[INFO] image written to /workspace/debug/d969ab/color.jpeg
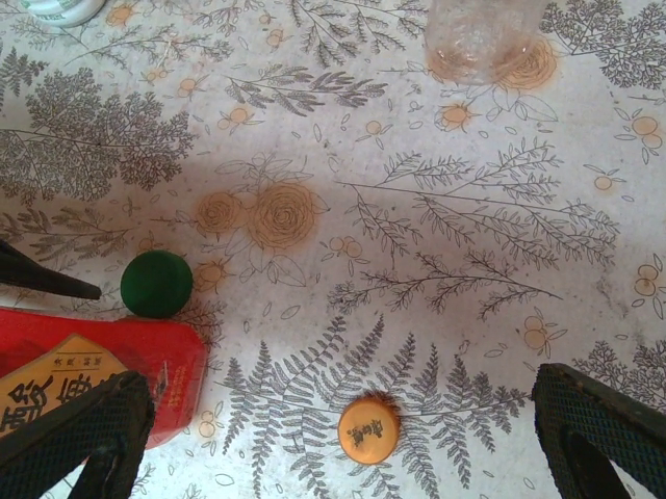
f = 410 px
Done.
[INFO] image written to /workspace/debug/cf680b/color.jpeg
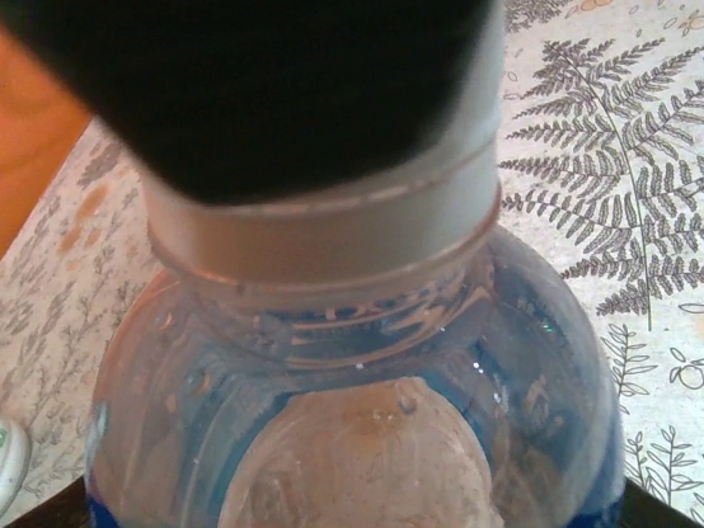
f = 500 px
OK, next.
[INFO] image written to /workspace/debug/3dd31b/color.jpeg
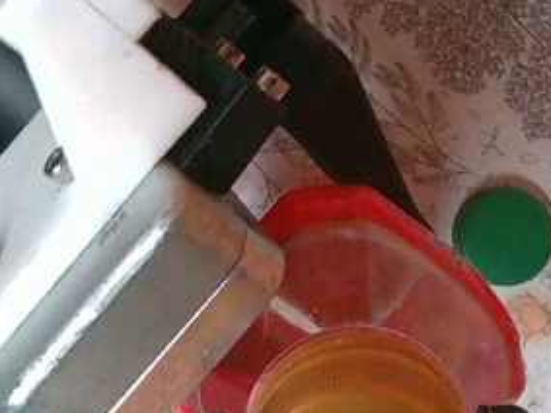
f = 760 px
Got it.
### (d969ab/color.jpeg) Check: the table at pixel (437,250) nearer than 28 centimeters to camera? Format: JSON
{"value": true}

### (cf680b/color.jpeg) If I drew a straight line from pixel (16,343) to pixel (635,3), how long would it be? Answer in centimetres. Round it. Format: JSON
{"value_cm": 45}

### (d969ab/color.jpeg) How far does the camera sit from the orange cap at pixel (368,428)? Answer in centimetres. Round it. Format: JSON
{"value_cm": 19}

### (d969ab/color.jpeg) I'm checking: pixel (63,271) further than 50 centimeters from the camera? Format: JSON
{"value": false}

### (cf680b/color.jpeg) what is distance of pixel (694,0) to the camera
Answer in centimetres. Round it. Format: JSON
{"value_cm": 22}

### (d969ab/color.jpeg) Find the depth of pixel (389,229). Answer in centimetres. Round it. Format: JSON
{"value_cm": 23}

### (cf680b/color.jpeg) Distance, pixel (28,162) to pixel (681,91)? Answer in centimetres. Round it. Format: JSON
{"value_cm": 62}

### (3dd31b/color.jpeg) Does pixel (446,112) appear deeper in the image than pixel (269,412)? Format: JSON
{"value": true}

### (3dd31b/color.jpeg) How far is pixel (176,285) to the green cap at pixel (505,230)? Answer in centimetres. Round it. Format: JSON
{"value_cm": 22}

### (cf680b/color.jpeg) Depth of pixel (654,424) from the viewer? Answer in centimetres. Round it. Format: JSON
{"value_cm": 14}

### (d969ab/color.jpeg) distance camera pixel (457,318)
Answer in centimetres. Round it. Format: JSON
{"value_cm": 21}

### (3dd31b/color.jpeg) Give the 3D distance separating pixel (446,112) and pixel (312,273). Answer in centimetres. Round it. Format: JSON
{"value_cm": 19}

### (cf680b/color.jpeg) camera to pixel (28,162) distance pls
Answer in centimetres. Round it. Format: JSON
{"value_cm": 56}

